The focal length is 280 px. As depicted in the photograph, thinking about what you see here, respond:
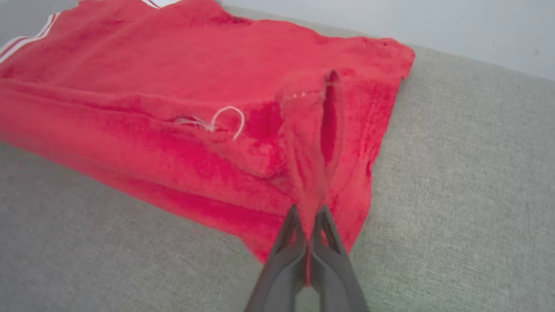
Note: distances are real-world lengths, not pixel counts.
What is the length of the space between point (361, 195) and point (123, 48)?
0.277m

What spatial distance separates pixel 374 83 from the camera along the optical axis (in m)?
0.219

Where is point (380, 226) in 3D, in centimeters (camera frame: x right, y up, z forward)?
(6.3, -4.2, 15.9)

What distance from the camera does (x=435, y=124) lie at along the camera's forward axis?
211mm

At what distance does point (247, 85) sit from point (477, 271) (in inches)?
8.43

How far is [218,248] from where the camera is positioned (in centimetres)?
16.2

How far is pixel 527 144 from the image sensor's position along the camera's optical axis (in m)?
0.194

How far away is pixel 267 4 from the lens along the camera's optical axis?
1.792 feet

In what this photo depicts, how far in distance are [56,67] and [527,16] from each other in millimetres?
581

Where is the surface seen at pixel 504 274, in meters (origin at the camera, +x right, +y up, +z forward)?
(0.127, -0.066, 0.135)

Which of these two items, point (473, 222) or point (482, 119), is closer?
point (473, 222)

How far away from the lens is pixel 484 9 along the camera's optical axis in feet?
1.273

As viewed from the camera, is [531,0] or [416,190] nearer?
[416,190]

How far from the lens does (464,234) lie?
151 millimetres

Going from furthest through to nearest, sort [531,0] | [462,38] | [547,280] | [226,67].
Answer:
1. [462,38]
2. [531,0]
3. [226,67]
4. [547,280]

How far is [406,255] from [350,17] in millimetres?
458

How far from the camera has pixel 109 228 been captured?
179 mm

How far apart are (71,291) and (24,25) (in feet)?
1.269

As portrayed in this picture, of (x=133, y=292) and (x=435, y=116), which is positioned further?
(x=435, y=116)

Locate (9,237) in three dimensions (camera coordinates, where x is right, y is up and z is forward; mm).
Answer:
(-173, -53, 184)

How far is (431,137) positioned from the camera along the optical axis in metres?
0.202

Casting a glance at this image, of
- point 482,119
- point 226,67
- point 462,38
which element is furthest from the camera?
point 462,38

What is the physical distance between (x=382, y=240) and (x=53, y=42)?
1.201ft
